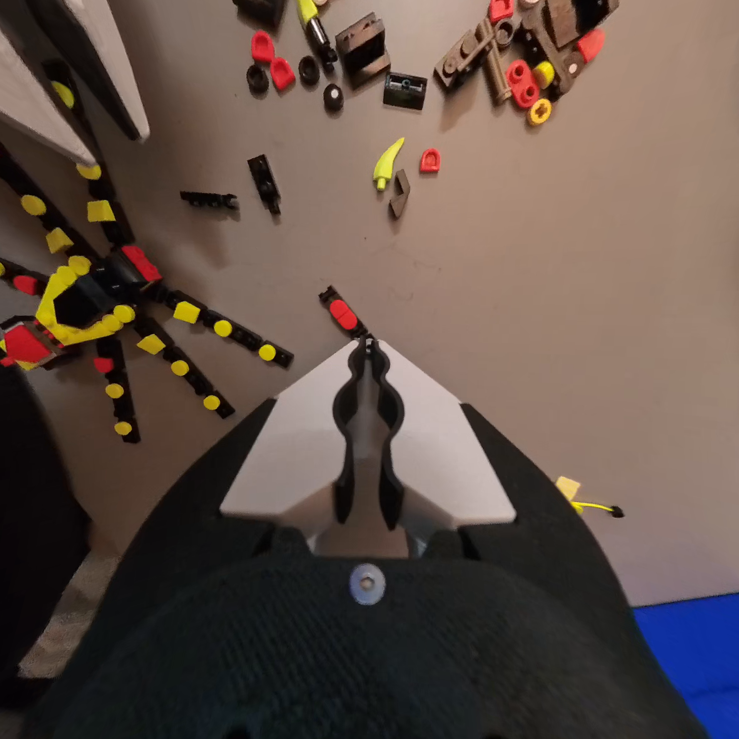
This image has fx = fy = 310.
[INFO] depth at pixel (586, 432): 0.180 metres.
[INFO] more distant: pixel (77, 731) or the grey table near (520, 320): The grey table near (520, 320).
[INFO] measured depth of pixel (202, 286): 0.154 metres.
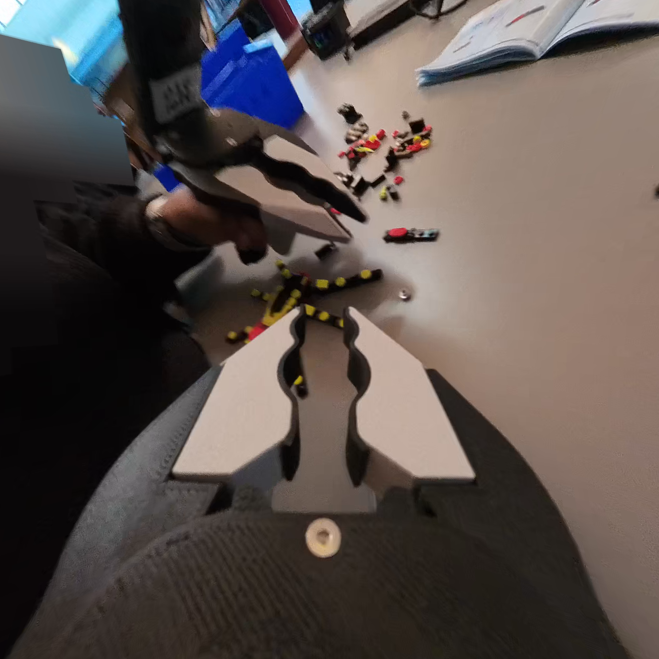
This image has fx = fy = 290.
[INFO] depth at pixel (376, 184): 0.303 metres.
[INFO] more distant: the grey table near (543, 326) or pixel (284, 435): The grey table near (543, 326).
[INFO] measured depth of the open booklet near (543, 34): 0.258 metres.
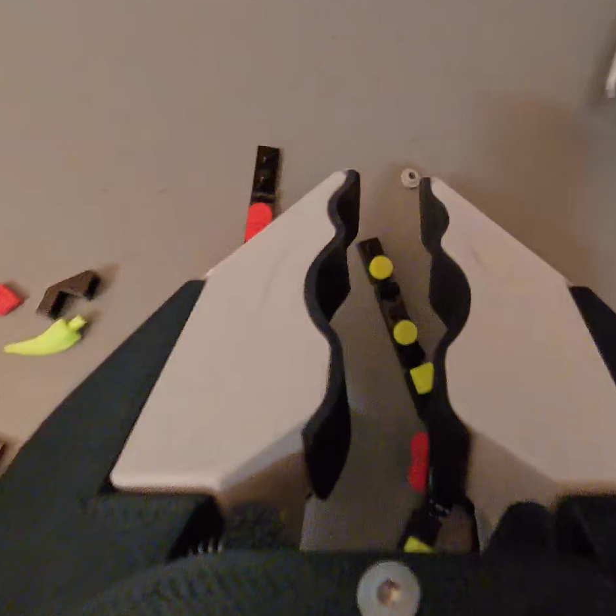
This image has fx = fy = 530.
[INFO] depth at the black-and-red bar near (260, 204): 0.183 metres.
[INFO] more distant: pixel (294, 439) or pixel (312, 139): Pixel (312, 139).
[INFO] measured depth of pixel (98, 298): 0.177 metres.
